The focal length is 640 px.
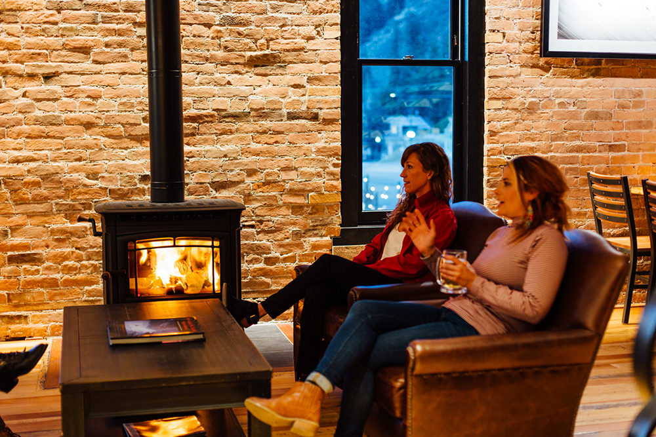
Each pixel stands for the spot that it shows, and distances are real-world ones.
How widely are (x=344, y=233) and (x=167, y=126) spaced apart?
144 cm

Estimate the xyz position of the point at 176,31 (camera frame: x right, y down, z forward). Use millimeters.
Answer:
(-825, -1019, 3494)

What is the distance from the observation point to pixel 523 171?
2.21 meters

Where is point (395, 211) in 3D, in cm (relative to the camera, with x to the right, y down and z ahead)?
(34, -4, 325)

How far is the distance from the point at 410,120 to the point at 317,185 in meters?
0.84

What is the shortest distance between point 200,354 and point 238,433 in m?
0.42

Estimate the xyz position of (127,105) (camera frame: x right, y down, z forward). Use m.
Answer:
(-1.24, -0.70, 3.98)

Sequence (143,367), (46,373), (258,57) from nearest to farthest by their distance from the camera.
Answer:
(143,367) < (46,373) < (258,57)

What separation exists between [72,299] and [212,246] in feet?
3.76

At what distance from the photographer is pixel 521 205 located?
2234 millimetres

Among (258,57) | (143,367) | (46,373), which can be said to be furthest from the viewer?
(258,57)

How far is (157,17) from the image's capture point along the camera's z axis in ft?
11.2

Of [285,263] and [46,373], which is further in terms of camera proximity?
[285,263]

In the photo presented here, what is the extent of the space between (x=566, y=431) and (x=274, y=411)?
0.98 m

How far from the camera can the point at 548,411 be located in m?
2.12

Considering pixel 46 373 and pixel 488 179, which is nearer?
pixel 46 373

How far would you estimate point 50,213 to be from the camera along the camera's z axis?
3941mm

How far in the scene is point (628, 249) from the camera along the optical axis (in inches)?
169

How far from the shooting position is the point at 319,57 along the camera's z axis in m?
4.19

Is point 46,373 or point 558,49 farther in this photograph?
point 558,49

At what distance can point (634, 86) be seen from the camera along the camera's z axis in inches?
182

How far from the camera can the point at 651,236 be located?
13.3 ft

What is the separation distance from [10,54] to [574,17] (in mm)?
3689
